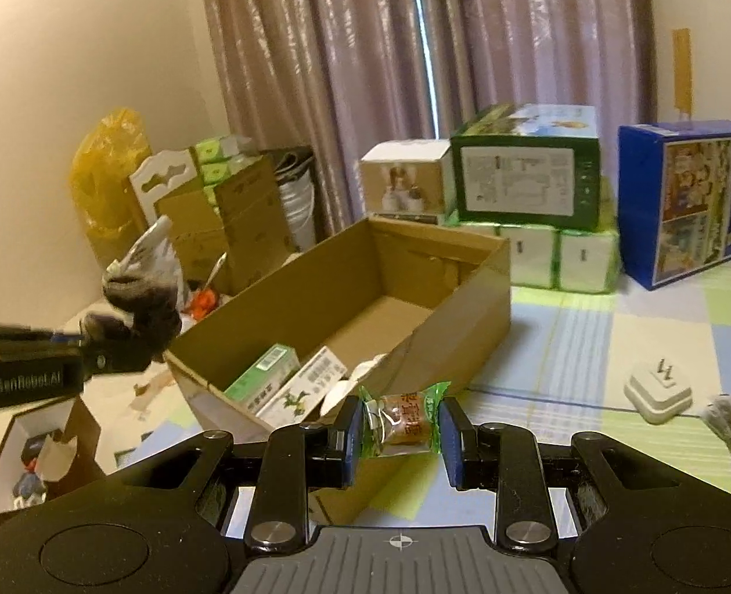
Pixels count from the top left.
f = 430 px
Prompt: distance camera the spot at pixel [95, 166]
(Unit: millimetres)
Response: 1312 millimetres from the camera.

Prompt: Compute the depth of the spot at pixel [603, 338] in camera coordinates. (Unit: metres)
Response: Its depth is about 0.480 metres.

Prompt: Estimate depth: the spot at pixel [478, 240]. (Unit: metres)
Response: 0.490 metres or so.

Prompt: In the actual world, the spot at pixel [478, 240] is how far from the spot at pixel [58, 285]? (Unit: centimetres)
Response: Roughly 163.9 centimetres.

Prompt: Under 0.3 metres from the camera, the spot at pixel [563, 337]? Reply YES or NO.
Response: NO.

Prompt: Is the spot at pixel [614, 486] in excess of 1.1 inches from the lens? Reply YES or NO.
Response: YES.

